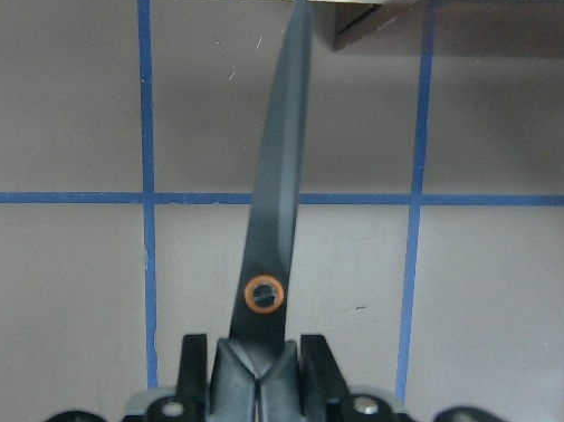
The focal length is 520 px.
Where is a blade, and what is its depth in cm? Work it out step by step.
Pixel: (256, 329)
Opposite edges: (253, 370), (288, 25)
Size in the image = √((288 − 253)² + (370 − 25)²) = 347 px
Real size ≈ 9.5 cm
Depth = focal length × real size ÷ size in the image = 520 × 9.5 ÷ 347 = 14.2 cm
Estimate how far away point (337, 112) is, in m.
0.450
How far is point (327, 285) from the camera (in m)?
0.474
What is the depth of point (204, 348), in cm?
15.1
